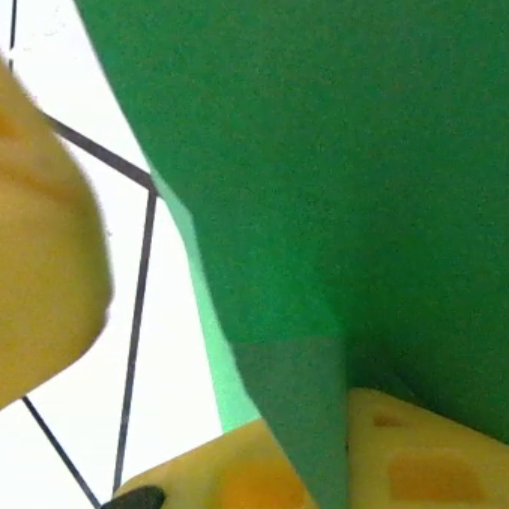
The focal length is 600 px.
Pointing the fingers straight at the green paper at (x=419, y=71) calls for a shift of 0.009 m right and 0.054 m up.
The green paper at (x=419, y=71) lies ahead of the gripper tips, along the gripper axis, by 0.008 m.
